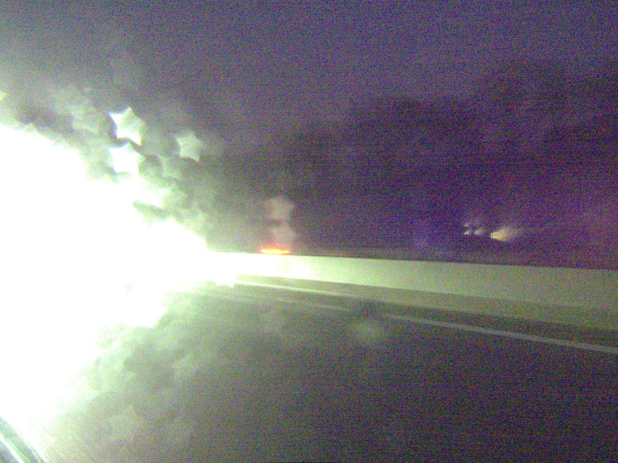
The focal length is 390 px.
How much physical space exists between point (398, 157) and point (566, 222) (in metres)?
18.5

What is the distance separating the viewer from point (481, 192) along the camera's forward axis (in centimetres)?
3790

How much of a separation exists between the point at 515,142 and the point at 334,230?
19.7 metres

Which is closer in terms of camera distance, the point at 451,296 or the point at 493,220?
the point at 451,296

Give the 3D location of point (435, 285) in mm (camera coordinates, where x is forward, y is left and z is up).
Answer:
(7751, -2528, -1056)

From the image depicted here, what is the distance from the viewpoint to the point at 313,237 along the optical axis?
47967 millimetres

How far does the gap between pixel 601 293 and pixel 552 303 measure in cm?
67

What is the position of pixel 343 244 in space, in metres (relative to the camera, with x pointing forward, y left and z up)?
(42.72, -3.79, -1.41)

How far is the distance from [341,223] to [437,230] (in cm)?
1379

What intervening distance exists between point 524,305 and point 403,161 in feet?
126

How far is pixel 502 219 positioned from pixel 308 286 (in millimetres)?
30379

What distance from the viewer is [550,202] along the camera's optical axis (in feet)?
109

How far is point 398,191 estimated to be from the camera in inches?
1695

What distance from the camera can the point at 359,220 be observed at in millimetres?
47865

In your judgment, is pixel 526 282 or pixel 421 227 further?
pixel 421 227

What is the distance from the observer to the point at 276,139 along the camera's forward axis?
1.62 m

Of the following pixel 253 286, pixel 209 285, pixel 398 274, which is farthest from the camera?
pixel 209 285

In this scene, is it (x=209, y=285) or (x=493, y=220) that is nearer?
(x=209, y=285)

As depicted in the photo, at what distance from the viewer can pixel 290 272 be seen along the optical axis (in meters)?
10.5

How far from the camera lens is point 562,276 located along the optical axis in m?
6.41

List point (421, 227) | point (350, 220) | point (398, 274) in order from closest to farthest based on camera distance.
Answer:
point (398, 274) < point (421, 227) < point (350, 220)

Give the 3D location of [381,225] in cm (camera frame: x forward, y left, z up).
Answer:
(4233, -791, 61)

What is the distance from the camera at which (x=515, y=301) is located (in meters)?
6.80
